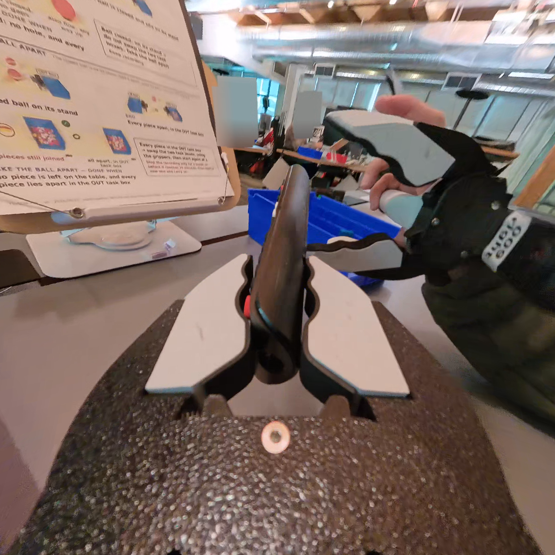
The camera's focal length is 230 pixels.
Distance of point (180, 293) from camera < 0.21 m? Reply YES or NO.
=> NO
Distance of point (361, 140) from camera < 0.084 m? Reply YES or NO.
=> NO
Distance of point (358, 316) from camera < 0.05 m? Reply YES or NO.
=> NO
